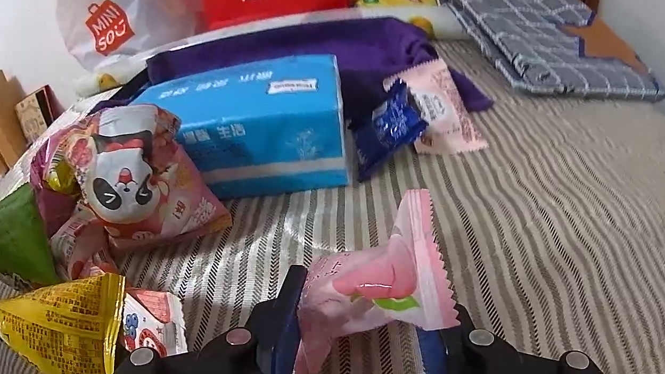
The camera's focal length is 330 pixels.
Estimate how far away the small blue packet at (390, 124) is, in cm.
20.8
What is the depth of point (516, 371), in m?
0.061
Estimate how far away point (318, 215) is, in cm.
17.3
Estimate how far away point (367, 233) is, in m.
0.163
